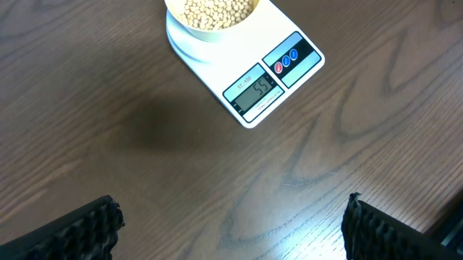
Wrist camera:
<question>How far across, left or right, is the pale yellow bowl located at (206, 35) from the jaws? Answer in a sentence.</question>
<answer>The side offset from the fingertips to the pale yellow bowl located at (206, 35) works out to 32 mm left.</answer>
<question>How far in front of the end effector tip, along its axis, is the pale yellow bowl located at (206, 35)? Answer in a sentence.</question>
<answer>The along-axis distance from the fingertips to the pale yellow bowl located at (206, 35) works out to 233 mm.</answer>
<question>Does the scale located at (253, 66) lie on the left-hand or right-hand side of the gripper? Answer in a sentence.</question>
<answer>To bring the tool in line with the scale located at (253, 66), nudge it right.</answer>
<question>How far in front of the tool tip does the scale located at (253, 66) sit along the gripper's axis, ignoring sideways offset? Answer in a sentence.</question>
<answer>For the fingertips to be even with the scale located at (253, 66), the arm must advance 257 mm.</answer>
